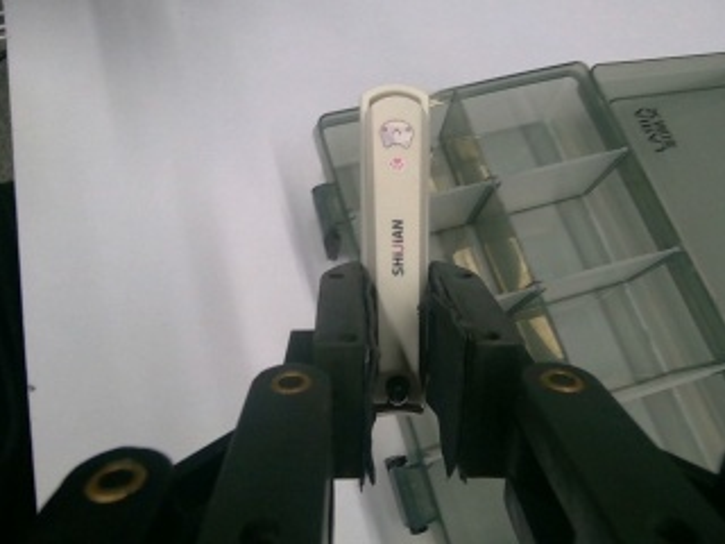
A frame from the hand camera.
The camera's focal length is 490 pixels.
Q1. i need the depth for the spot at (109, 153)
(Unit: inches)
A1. 9.8

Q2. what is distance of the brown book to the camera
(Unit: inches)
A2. no brown book in this image

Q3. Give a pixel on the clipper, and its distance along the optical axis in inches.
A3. (395, 216), 3.5 inches

